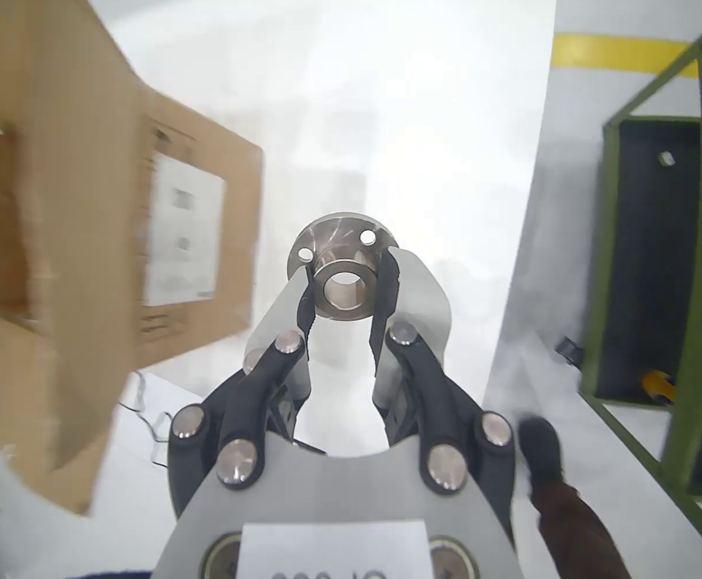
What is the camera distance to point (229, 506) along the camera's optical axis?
53mm

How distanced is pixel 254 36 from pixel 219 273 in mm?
310

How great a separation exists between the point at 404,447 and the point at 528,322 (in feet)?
2.98

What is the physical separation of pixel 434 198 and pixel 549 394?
84.4 centimetres

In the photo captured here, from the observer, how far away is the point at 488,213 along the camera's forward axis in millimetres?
266

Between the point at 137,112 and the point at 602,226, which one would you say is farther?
the point at 602,226

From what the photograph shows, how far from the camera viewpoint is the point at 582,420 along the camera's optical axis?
80.1 centimetres

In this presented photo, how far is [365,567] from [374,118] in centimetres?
33.6

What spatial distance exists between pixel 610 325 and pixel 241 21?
0.94 m

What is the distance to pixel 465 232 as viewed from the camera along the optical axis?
0.28 m

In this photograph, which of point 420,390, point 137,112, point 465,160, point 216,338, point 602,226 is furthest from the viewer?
point 602,226

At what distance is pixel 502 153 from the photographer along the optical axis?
25.5 cm

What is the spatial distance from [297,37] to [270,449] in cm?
41.8

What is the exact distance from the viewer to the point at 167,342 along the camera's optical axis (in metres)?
0.26

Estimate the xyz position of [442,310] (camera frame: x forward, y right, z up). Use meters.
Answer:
(0.101, 0.032, -0.008)

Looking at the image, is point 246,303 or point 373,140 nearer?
point 373,140

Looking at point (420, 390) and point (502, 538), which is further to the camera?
point (420, 390)

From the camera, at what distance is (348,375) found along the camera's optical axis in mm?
337

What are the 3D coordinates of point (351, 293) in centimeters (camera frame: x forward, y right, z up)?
(14.4, -0.2, -0.2)

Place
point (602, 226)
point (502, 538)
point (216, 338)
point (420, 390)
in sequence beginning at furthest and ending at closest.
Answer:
point (602, 226) → point (216, 338) → point (420, 390) → point (502, 538)

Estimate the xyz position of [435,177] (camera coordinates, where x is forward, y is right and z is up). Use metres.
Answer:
(0.277, 0.084, 0.113)

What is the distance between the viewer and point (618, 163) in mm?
595

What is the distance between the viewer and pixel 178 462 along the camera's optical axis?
2.48 inches
